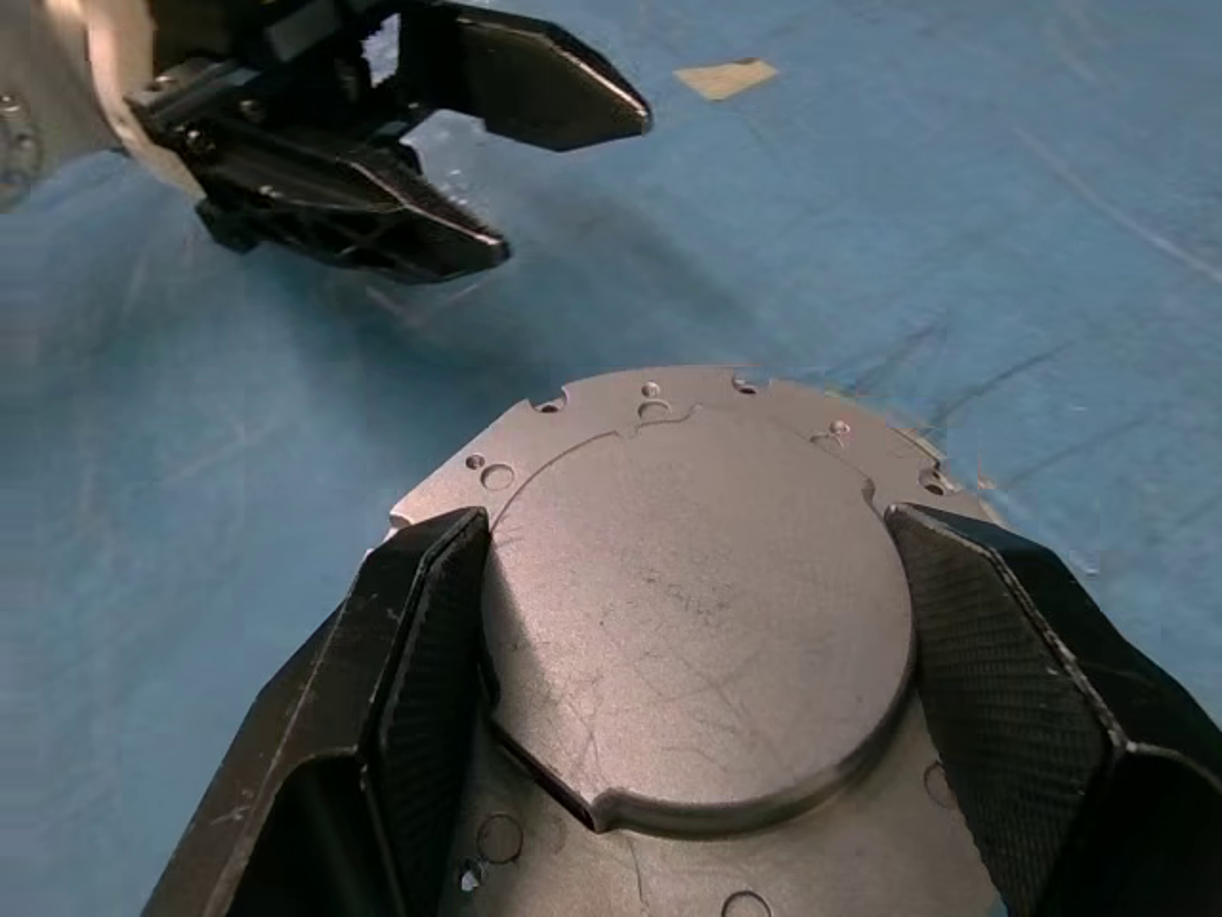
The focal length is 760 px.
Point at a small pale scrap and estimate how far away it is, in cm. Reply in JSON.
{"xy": [722, 81], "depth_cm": 27.2}
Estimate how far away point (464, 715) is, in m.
0.085
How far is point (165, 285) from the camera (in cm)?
27.1
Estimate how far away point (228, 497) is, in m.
0.207
